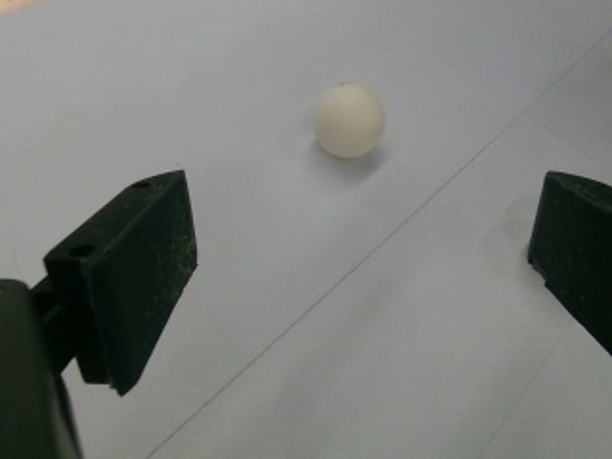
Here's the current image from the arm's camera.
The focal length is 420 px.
> Can you tell me whether the surface at (203, 429) or the surface at (446, 132) is closer to the camera? Answer in a sentence.
Comparing the surface at (203, 429) and the surface at (446, 132), the smaller distance from the camera belongs to the surface at (203, 429).
> Can you tell me whether the surface at (593, 320) or the surface at (289, 404) is closer to the camera? Answer in a sentence.
Comparing the surface at (593, 320) and the surface at (289, 404), the smaller distance from the camera belongs to the surface at (593, 320).
> Can you tell me whether the surface at (505, 415) or the surface at (121, 138) is closer to the camera? Answer in a sentence.
Comparing the surface at (505, 415) and the surface at (121, 138), the smaller distance from the camera belongs to the surface at (505, 415).
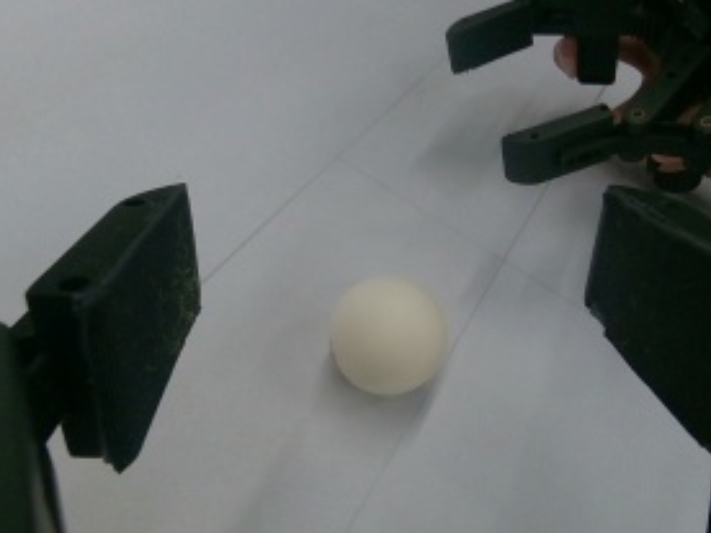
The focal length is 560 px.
> Can you tell me whether the surface at (101, 207) or the surface at (439, 238) is closer to the camera? Answer in a sentence.
Comparing the surface at (101, 207) and the surface at (439, 238), the smaller distance from the camera belongs to the surface at (101, 207).
> Can you tell me whether the surface at (135, 222) or the surface at (233, 446) is closer to the camera? Answer in a sentence.
Comparing the surface at (135, 222) and the surface at (233, 446), the smaller distance from the camera belongs to the surface at (135, 222).
> Can you tell me whether the surface at (3, 3) or the surface at (189, 433) is closer to the camera? Answer in a sentence.
Comparing the surface at (3, 3) and the surface at (189, 433), the smaller distance from the camera belongs to the surface at (189, 433).
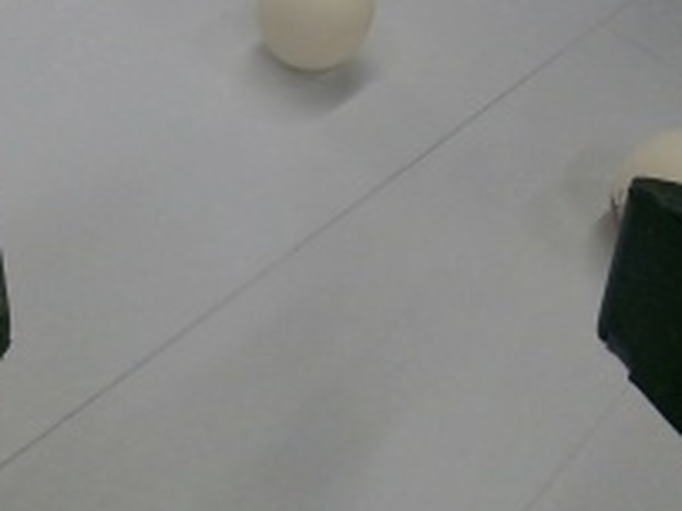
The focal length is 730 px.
> Can you tell me whether the surface at (545, 169) or the surface at (233, 391) is closer to the camera? Answer in a sentence.
Comparing the surface at (545, 169) and the surface at (233, 391), the smaller distance from the camera belongs to the surface at (233, 391).
> Can you tell me whether the surface at (25, 15) or the surface at (186, 458) is closer to the camera? Answer in a sentence.
Comparing the surface at (25, 15) and the surface at (186, 458), the smaller distance from the camera belongs to the surface at (186, 458).
> Can you tell me whether the surface at (62, 398) or the surface at (424, 216) is closer to the camera? Answer in a sentence.
Comparing the surface at (62, 398) and the surface at (424, 216), the smaller distance from the camera belongs to the surface at (62, 398).
